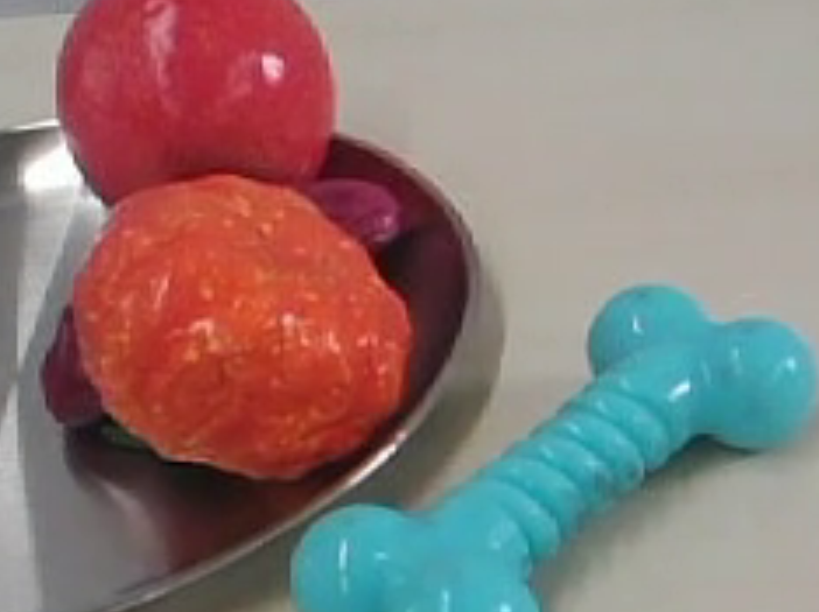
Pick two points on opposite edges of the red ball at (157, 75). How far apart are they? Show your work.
Physical size ≈ 7.9 cm
Opposite edges: (56, 87), (327, 57)
Size in the image = √((327 - 56)² + (87 - 57)²) = 273 px
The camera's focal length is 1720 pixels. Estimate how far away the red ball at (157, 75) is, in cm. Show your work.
Distance from the camera = focal length × physical size / size in the image = 1720 × 7.9 / 273 = 49.8 cm
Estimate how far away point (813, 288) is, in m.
0.47
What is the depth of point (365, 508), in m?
0.37
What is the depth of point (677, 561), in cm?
38.6
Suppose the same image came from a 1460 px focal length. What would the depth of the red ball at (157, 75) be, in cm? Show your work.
Distance from the camera = focal length × physical size / size in the image = 1460 × 7.9 / 273 = 42.2 cm
